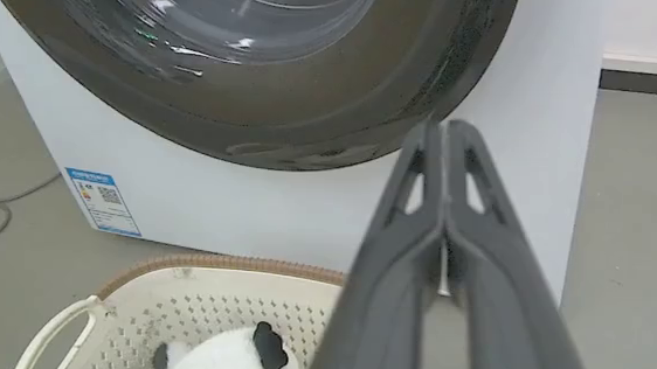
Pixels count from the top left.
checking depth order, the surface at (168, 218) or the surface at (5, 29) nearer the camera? The surface at (5, 29).
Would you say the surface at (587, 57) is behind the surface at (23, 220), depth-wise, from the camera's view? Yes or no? No.
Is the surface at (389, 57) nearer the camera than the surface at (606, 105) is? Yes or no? Yes.
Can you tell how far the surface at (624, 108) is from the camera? 92.9 cm.
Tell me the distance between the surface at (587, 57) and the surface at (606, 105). 60.4 cm.
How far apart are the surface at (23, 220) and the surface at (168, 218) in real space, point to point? 30.7 cm.
